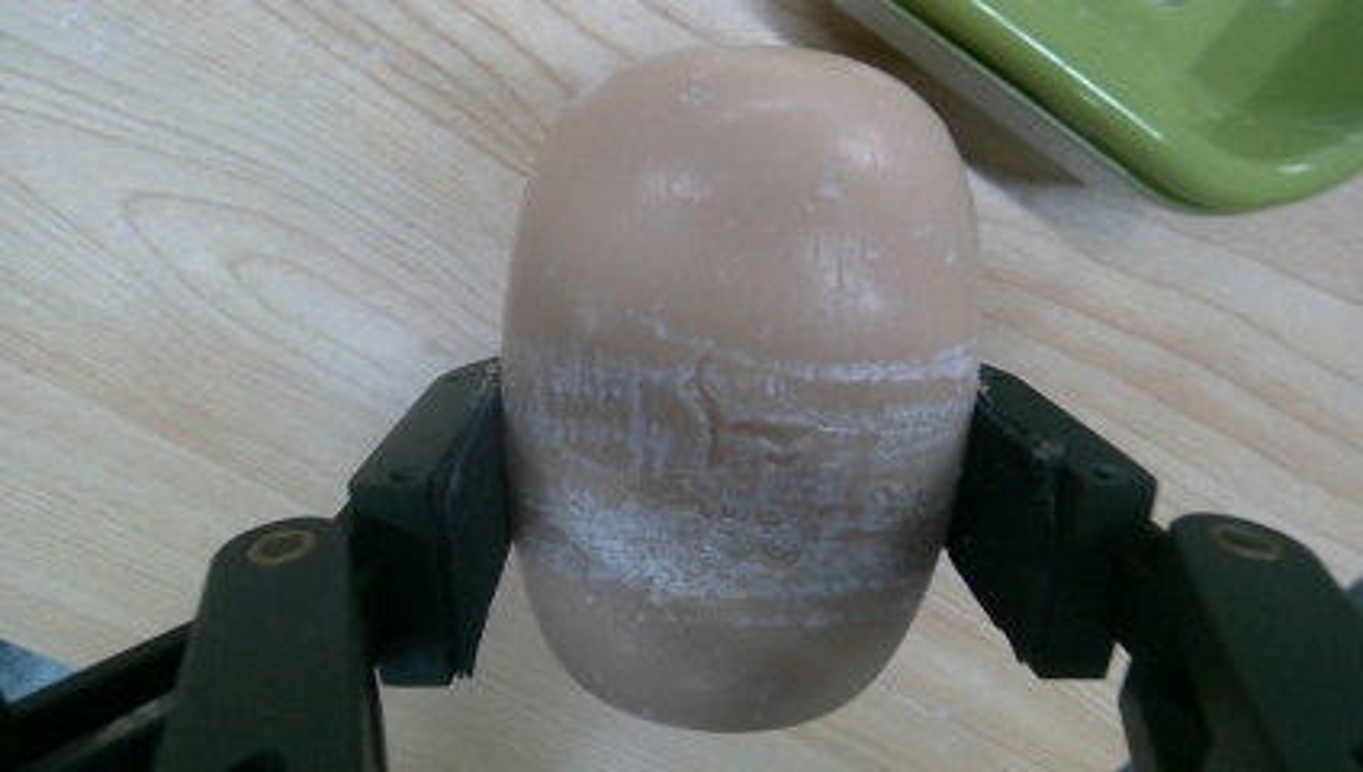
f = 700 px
Question: What camera-frame translation would place the green dish at x=1200, y=88 exactly where the tan soap bar at x=740, y=339 is (left/right, up/down, forward/back)? Answer in centimeters. Round it.
Answer: Left 8 centimeters, then down 5 centimeters, then back 5 centimeters.

Question: Does the tan soap bar come in narrower than 8 centimeters?
Answer: Yep.

